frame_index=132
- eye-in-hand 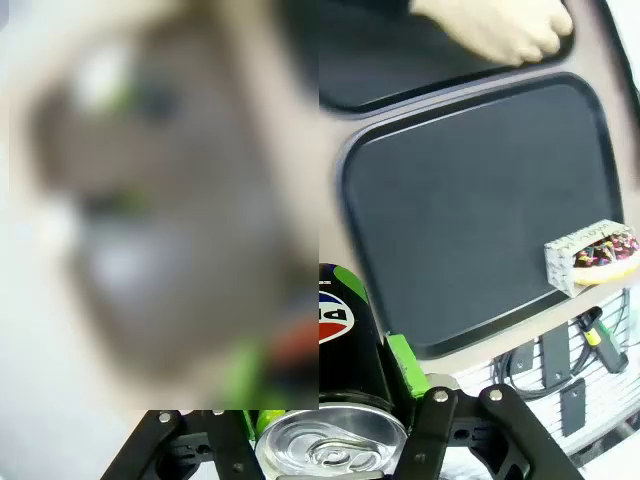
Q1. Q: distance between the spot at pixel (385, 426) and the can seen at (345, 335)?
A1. Close to 3.9 cm.

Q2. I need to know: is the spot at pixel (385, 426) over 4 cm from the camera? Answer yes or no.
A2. yes

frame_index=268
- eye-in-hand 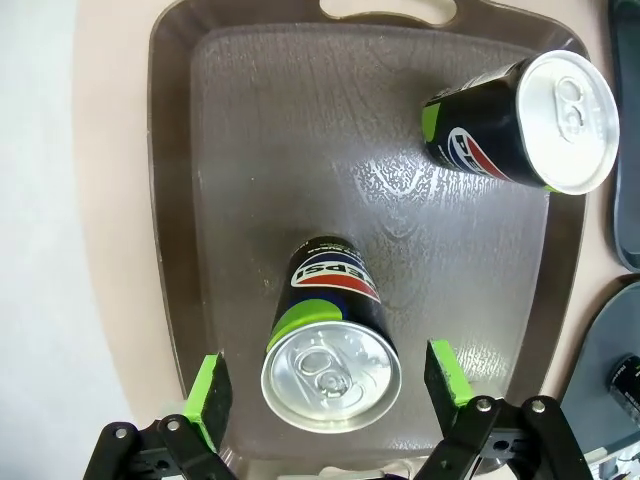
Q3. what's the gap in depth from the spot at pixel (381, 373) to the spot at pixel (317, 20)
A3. 6.0 cm more distance.

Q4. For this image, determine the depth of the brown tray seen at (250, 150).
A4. Close to 21.2 cm.

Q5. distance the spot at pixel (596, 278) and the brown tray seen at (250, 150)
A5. That's roughly 29.6 cm.

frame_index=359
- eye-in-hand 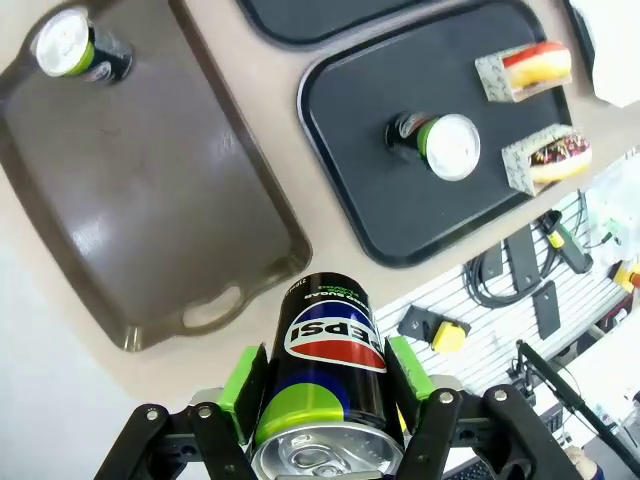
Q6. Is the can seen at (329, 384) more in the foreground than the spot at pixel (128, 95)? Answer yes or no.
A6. yes

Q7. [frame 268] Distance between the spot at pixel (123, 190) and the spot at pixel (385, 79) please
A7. About 18.6 cm apart.

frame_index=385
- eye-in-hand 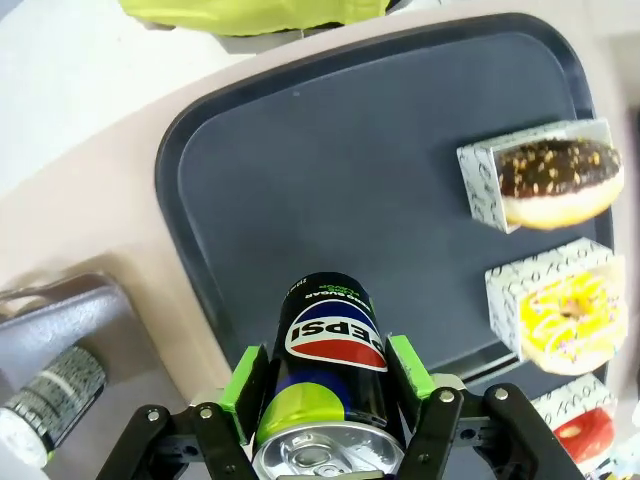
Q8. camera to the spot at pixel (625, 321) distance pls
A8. That's 18.9 cm.

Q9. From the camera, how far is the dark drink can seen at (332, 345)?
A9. Approximately 12.6 cm.

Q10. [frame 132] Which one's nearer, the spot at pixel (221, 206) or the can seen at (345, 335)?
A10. Closer: the can seen at (345, 335)

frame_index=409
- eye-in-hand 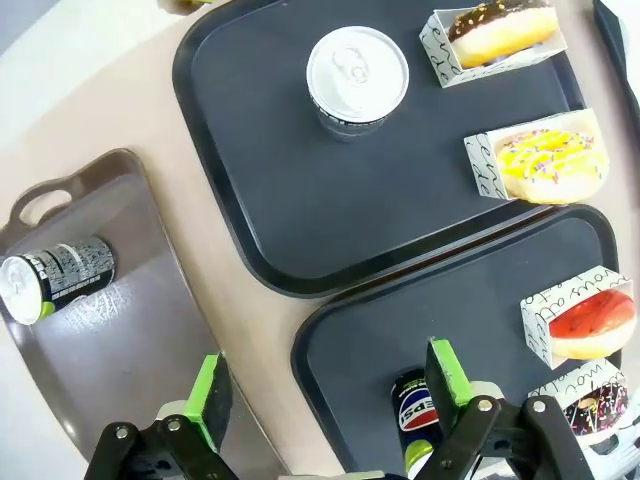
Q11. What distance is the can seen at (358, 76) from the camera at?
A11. That's 15.9 cm.

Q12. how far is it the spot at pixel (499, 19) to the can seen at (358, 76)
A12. Approximately 11.0 cm.

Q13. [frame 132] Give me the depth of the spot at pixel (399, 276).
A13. Maybe 38.1 cm.

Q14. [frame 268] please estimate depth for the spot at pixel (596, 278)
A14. The spot at pixel (596, 278) sits about 25.2 cm away.

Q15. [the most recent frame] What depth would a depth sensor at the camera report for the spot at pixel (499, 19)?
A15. Approximately 17.1 cm.

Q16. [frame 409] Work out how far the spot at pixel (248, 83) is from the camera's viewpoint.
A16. Close to 27.0 cm.

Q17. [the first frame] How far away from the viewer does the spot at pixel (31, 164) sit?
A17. About 34.6 cm.

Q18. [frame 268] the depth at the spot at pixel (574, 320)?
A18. 26.5 cm or so.

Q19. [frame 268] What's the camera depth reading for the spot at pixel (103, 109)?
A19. It's 19.8 cm away.

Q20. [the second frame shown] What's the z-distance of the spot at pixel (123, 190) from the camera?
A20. Looks like 21.7 cm.

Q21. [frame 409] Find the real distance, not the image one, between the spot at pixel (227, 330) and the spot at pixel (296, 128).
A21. It comes to 19.0 cm.

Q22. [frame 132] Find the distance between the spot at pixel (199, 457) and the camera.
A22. Its depth is about 9.6 cm.

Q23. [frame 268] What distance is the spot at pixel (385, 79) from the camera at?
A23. Approximately 20.0 cm.

